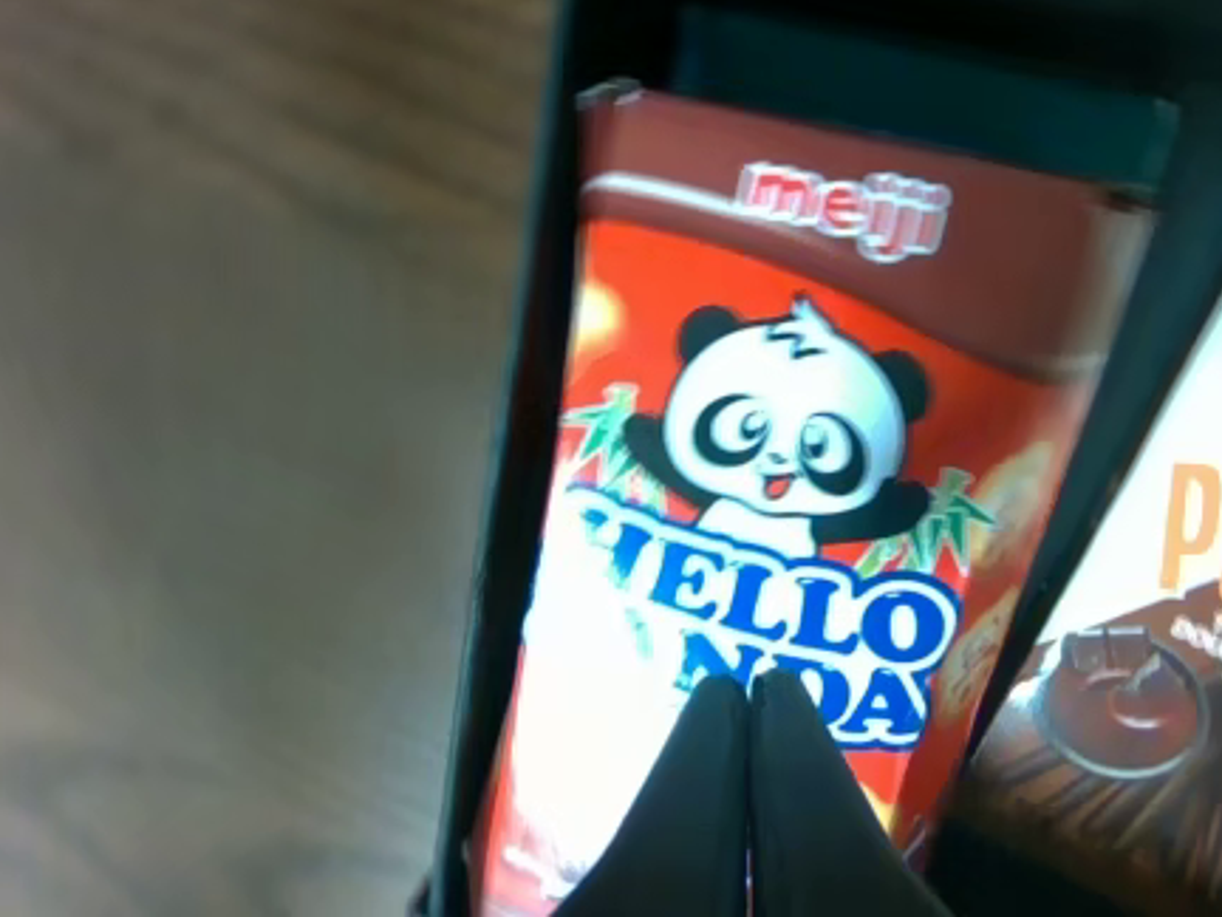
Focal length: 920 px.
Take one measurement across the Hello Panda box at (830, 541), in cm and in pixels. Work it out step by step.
True size ≈ 6.8 cm
Edge pixels: (550, 500), (1025, 570)
Size in pixels = √((1025 − 550)² + (570 − 500)²) = 480 px
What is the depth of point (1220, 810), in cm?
17.6
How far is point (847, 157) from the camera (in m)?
0.113
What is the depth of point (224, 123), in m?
0.229
